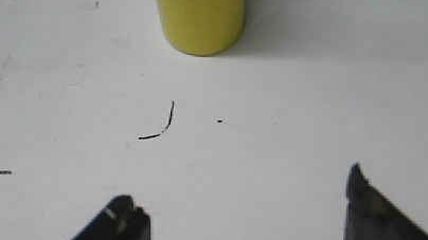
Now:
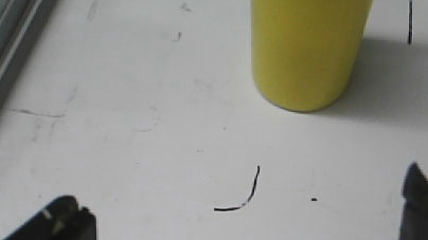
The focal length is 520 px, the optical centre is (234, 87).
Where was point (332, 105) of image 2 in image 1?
[230, 47]
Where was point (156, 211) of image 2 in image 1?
[89, 146]
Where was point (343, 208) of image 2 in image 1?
[244, 124]
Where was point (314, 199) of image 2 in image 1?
[219, 121]
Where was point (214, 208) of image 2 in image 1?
[138, 137]
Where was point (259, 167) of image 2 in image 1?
[173, 102]
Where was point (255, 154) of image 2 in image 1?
[169, 93]
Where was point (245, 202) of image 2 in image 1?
[164, 130]
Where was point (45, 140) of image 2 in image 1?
out of view
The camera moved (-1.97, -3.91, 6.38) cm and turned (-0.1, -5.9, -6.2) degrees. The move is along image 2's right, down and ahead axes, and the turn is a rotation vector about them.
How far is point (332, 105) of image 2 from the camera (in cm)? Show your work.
Match in image 1: (230, 47)
Lens distortion: small
Corrected for the turn = (230, 47) rotated by (0.1, 5.9, 6.2) degrees = (288, 49)
Parallax in y = 49 - 105 = -56 px
Pixels from centre = 49 - 87 = -38 px
Depth = (focal length × move down - pixels from centre × move ahead) / parallax = (520 × (-3.91) - (-38) × 6.38) / (-56) = (-2033.2 - (-242.44)) / (-56) = -1790.76 / (-56) = 32.0 cm
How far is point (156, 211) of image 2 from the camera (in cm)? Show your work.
Match in image 1: (89, 146)
Lens distortion: small
Corrected for the turn = (89, 146) rotated by (0.1, 5.9, 6.2) degrees = (140, 131)
Parallax in y = 131 - 211 = -80 px
Pixels from centre = 131 - 87 = 44 px
Depth = (focal length × move down - pixels from centre × move ahead) / parallax = (520 × (-3.91) - 44 × 6.38) / (-80) = (-2033.2 - 280.72) / (-80) = -2313.92 / (-80) = 28.9 cm
